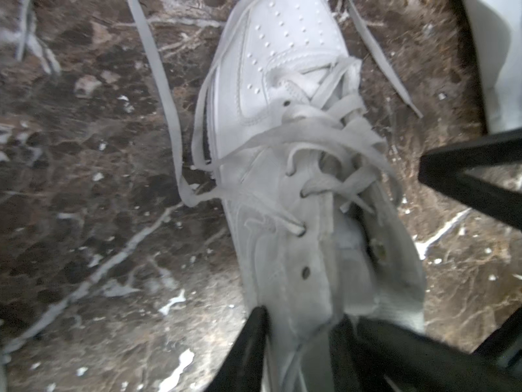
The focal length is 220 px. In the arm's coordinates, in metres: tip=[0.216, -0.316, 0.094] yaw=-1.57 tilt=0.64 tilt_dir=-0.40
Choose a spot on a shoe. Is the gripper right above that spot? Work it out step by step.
Shoe: at (291, 170)
Where the gripper would land: (264, 271)
Offset right in the picture: about -0.004 m
Offset up in the picture: about 0.057 m
Picture right, in the arm's axes = (cos(yaw), sin(yaw)) = (cos(-1.57), sin(-1.57)) = (0.001, -1.000)
Picture up, in the arm's axes = (-sin(yaw), cos(yaw)) = (1.000, 0.001)
Move = offset right * picture right + offset up * picture up = -0.004 * (0.001, -1.000) + 0.057 * (1.000, 0.001) = (0.057, 0.004) m
Goal = tip + move = (0.216, -0.316) + (0.057, 0.004) = (0.273, -0.312) m
Length of the move = sqrt(0.057^2 + 0.004^2) = 0.057 m
Lined up (within 0.02 m)? 0.057 >= 0.02, so no
